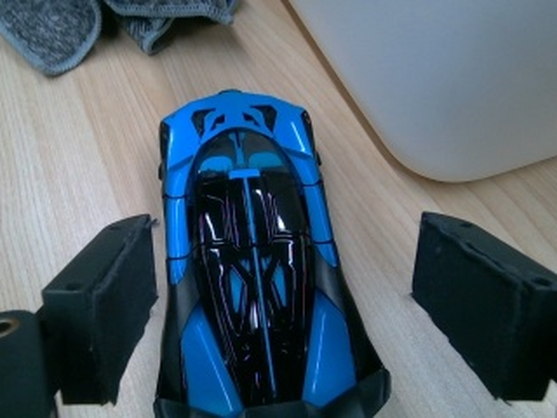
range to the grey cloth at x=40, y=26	201 mm
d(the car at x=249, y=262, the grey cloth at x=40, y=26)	187 mm
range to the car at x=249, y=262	128 mm
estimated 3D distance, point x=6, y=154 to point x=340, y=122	169 mm
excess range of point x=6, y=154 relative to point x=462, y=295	93 mm
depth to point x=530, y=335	68 mm
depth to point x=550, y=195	189 mm
